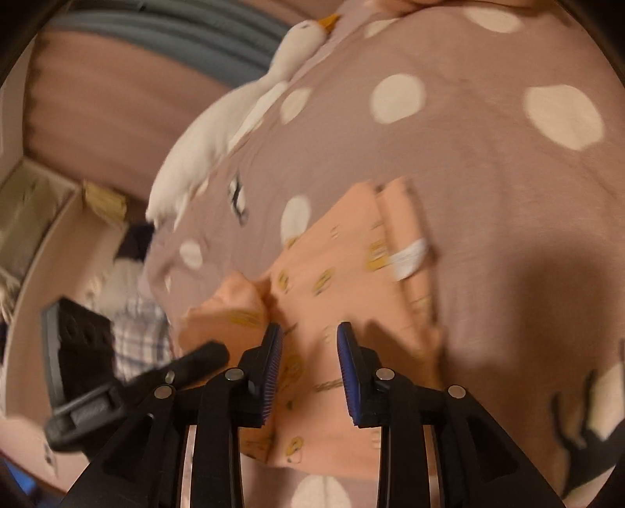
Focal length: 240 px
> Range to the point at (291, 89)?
34.3 cm
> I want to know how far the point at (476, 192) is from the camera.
11.5 cm
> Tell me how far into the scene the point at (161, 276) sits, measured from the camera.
64.8 cm
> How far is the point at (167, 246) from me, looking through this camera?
59.0 cm
